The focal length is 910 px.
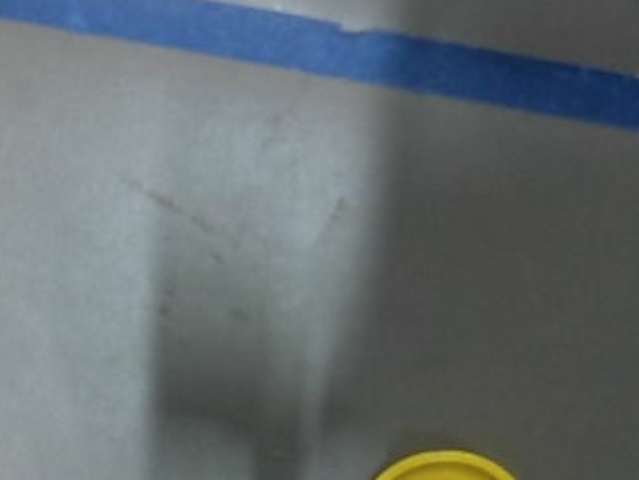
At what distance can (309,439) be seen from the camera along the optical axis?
0.18 metres

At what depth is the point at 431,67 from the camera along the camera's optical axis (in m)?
0.17

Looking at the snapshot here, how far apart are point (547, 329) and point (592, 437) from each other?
0.03 meters

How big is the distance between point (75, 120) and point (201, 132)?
2.4 centimetres

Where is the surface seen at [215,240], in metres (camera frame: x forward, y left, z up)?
(0.178, 0.020, 0.000)

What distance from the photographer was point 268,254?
0.584 feet

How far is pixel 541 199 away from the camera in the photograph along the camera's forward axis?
0.17m

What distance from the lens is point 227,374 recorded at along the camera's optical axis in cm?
18.2

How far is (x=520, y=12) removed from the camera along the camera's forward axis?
169 mm

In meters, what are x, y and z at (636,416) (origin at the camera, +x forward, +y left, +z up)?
(0.180, -0.065, -0.036)

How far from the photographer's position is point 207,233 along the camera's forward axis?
178 mm

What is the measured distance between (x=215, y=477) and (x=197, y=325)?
32mm

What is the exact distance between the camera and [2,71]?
174mm

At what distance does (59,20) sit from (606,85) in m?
0.10

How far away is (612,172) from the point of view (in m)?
0.17

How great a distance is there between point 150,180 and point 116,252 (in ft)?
0.05

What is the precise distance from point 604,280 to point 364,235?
0.158 feet

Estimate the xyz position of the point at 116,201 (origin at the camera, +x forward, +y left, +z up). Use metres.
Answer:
(0.177, 0.039, 0.007)
